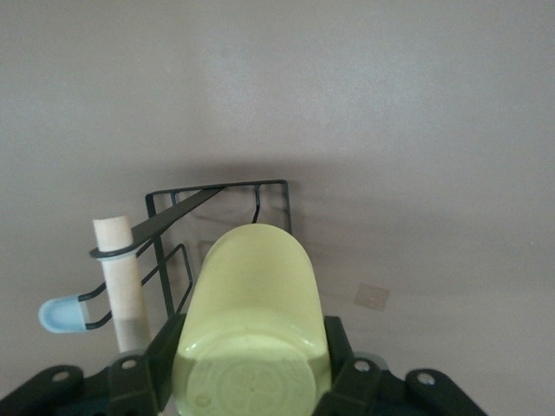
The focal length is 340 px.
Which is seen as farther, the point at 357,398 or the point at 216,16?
the point at 216,16

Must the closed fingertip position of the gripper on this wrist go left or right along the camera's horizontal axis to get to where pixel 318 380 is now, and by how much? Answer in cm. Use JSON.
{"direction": "right", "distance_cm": 2.4}

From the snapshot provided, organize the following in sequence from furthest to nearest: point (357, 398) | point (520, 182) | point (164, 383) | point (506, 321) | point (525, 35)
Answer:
point (506, 321)
point (520, 182)
point (525, 35)
point (164, 383)
point (357, 398)

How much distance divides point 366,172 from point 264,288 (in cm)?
19.9

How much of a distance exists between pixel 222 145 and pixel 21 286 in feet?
0.871

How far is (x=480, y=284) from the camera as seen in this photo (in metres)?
0.309

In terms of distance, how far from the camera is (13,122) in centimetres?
31.1

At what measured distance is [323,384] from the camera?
0.115 metres

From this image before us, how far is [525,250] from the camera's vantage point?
11.75 inches

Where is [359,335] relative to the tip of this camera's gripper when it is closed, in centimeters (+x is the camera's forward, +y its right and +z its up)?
(16.7, 9.0, -6.5)

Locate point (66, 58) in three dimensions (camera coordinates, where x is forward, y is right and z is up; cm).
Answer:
(29.5, -18.9, 13.4)

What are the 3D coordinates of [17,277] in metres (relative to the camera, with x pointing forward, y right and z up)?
(0.348, -0.274, -0.072)

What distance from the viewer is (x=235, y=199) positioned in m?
0.311

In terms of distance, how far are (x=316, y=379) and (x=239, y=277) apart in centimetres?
4.6

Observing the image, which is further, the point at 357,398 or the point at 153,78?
the point at 153,78

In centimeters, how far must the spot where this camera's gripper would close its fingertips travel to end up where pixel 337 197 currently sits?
16.8

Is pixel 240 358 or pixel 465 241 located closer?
pixel 240 358

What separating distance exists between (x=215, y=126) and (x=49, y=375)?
23.1 cm

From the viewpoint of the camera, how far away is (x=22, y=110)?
0.308 metres

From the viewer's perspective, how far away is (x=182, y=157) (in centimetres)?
30.6

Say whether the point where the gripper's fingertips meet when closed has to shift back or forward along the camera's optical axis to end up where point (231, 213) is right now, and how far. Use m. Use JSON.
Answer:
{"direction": "forward", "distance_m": 0.150}

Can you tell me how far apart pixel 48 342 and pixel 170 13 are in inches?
14.19

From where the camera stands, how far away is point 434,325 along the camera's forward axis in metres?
0.322

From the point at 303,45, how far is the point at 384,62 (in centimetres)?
6.8

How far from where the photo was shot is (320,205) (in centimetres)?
30.5

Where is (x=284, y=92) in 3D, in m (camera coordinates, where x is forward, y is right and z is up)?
(0.286, 0.004, 0.100)

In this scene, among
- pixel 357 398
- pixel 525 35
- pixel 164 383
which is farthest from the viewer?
pixel 525 35
